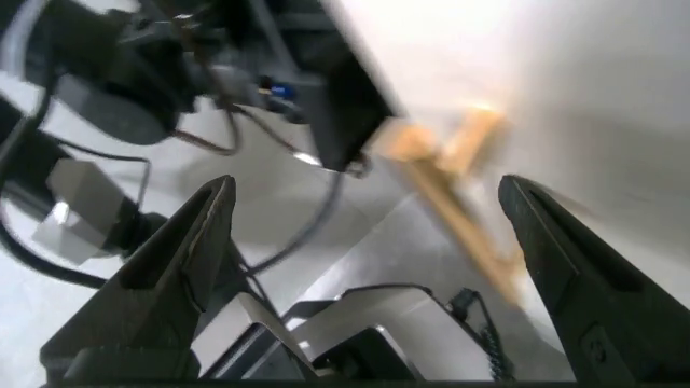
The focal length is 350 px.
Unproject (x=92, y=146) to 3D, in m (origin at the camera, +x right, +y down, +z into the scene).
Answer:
(-0.396, -0.076, 0.544)

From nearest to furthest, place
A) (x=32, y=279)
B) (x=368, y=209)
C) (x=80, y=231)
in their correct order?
(x=80, y=231), (x=32, y=279), (x=368, y=209)

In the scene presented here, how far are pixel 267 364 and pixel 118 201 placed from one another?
0.267 m

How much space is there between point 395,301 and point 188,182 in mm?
416

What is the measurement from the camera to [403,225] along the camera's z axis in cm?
92.1

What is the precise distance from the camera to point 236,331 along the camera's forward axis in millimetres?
405

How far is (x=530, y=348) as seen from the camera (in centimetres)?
65.7

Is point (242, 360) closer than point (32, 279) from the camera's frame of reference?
Yes

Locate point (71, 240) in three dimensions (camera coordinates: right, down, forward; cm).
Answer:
(-30.2, 5.1, 38.4)

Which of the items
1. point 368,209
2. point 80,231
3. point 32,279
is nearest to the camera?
point 80,231

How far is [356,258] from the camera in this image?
938mm

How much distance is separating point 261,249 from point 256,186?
179 millimetres

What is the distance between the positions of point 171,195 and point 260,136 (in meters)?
0.193

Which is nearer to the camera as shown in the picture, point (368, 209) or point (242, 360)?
point (242, 360)

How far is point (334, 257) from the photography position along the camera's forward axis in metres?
0.932

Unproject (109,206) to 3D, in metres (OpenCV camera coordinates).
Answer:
(-0.280, 0.014, 0.414)

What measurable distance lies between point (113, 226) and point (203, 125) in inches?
10.43

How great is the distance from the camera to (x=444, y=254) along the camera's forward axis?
0.837 metres

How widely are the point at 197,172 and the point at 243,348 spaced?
0.341 metres

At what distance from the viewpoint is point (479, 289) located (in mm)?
764

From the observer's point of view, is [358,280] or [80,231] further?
[358,280]

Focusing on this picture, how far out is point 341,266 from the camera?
3.118 feet

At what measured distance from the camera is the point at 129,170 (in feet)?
1.909
